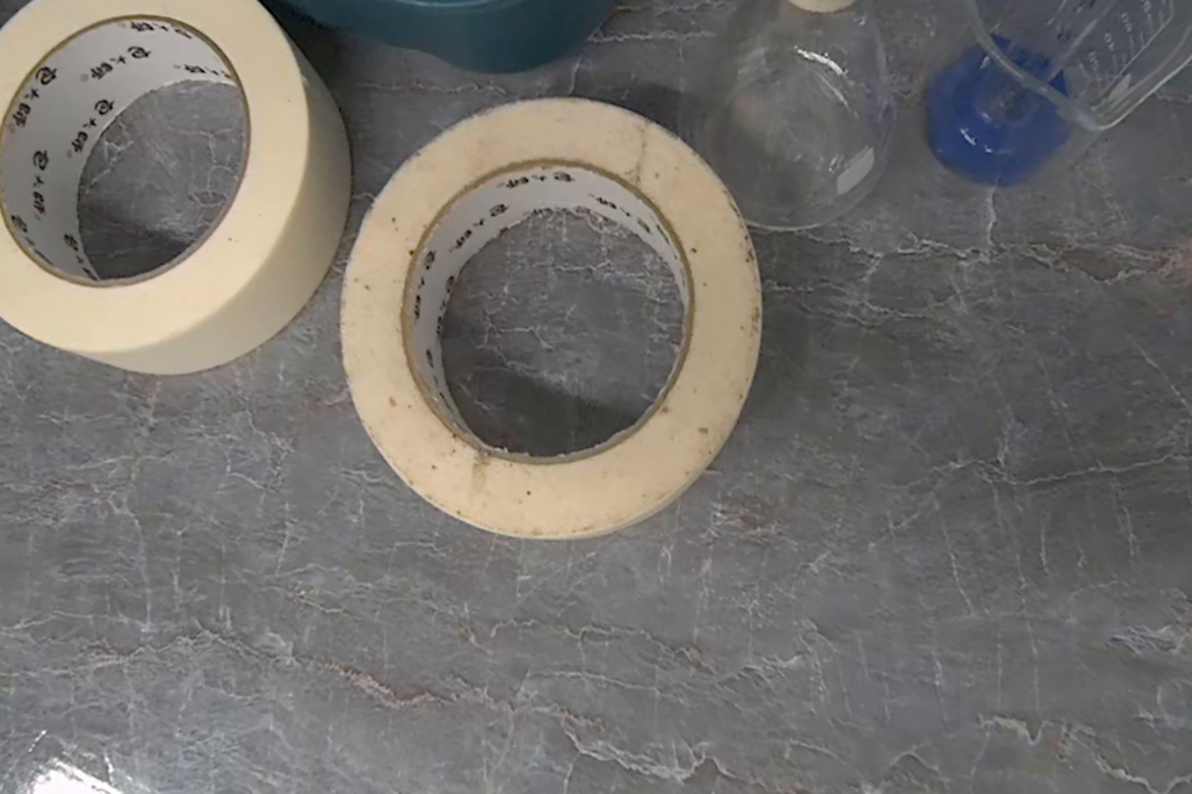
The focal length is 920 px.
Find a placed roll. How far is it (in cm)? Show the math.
Pixel: (527, 158)
Endpoints: (551, 99), (551, 538)
Size in pixels = 538 - 99 = 439 px
Real size: about 11.6 cm
Distance from the camera = focal length * real size / size in pixels = 920 * 11.6 / 439 = 24.3 cm
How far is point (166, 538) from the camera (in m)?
0.291
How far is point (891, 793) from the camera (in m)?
0.256
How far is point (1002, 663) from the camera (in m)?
0.259
